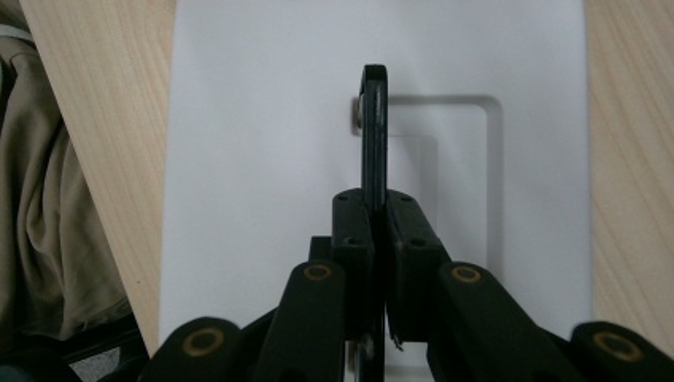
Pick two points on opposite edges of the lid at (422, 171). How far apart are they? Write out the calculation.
Real size ~ 18.3 cm
Opposite edges: (166, 171), (588, 171)
Size in the image = 588 - 166 = 422 px
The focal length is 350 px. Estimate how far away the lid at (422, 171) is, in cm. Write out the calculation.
Depth = focal length * real size / size in the image = 350 * 18.3 / 422 = 15.2 cm
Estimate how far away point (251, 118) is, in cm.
15.1
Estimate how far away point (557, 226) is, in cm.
14.4
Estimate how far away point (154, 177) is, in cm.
17.8
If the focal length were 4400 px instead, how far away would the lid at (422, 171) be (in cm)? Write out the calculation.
Depth = focal length * real size / size in the image = 4400 * 18.3 / 422 = 190.8 cm
